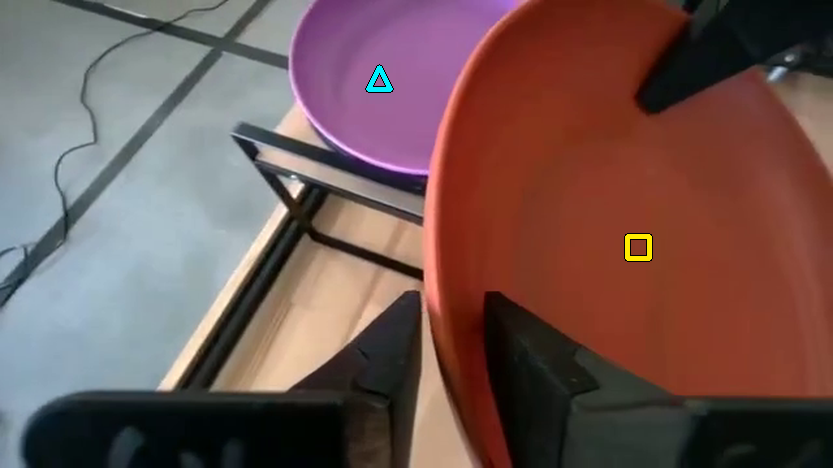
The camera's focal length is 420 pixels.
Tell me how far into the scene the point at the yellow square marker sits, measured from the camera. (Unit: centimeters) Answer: From where the picture was taken, the point at the yellow square marker is about 15.9 centimetres away.
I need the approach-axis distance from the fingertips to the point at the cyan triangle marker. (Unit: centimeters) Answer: Measured along the approach axis, the fingertips are short of the point at the cyan triangle marker by 21.8 centimetres.
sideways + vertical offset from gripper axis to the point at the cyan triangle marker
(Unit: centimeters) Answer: Relative to where the gripper currently aims, the point at the cyan triangle marker lies 3.9 centimetres to the left and 5.9 centimetres up.
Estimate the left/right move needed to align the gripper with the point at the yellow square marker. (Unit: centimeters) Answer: Taken left-right from the claw, the point at the yellow square marker is located 7.3 centimetres to the right.
